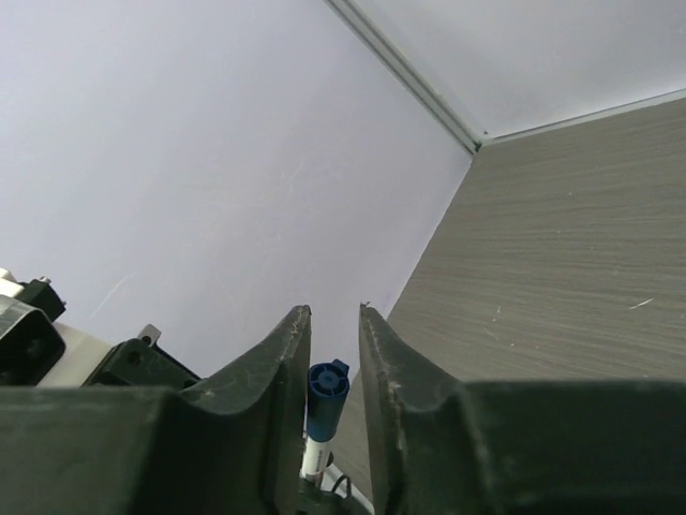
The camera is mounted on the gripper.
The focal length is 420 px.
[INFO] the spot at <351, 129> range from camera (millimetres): 830
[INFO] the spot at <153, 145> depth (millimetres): 675
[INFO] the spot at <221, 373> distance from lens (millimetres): 88
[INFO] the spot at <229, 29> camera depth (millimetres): 716
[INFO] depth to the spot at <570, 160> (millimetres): 685
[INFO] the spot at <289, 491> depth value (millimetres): 110
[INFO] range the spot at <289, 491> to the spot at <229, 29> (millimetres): 780
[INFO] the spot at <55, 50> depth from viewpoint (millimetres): 610
